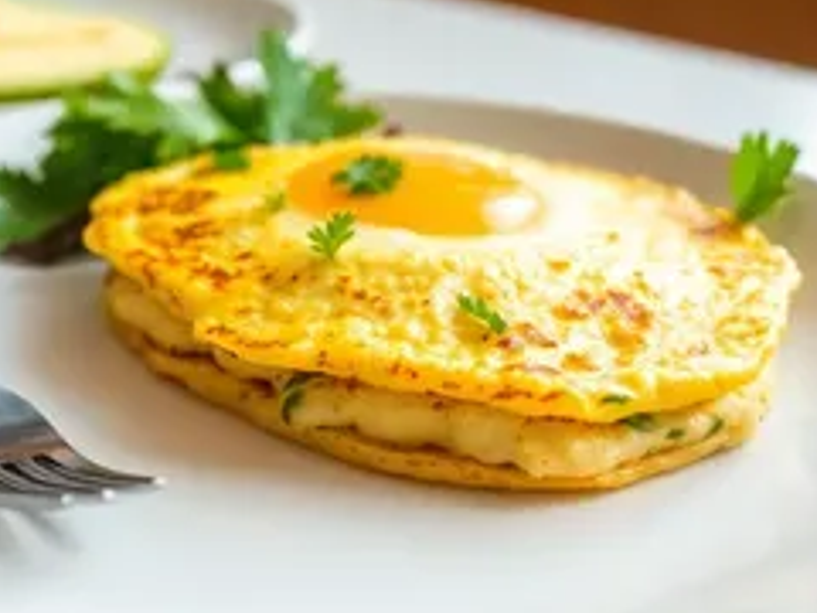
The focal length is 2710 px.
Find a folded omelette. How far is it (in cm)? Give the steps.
Pixel: (447, 308)
Edge pixels: (86, 240), (774, 355)
Size in the image = sqrt((774 - 86)**2 + (355 - 240)**2) = 698 px
Physical size ~ 13.4 cm
Distance = focal length * physical size / size in the image = 2710 * 13.4 / 698 = 52.0 cm
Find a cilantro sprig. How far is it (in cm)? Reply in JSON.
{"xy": [154, 141], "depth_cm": 62.0}
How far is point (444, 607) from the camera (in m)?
0.458
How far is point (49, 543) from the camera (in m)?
0.473
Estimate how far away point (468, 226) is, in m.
0.543
